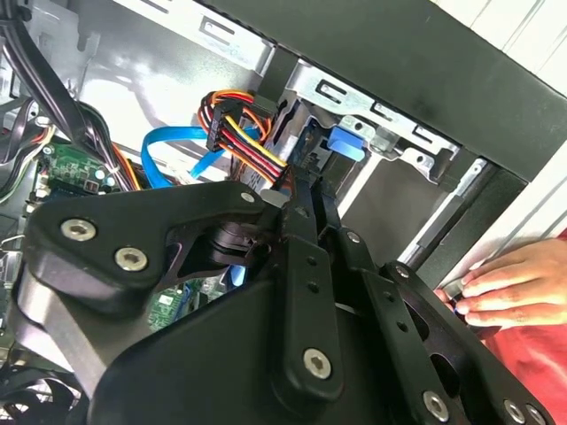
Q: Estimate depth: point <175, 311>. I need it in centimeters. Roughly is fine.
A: 39
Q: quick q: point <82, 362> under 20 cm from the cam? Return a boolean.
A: true
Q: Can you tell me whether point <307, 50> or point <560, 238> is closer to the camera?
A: point <307, 50>
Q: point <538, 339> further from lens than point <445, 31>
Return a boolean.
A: true
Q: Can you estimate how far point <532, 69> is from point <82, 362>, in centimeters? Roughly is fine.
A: 39
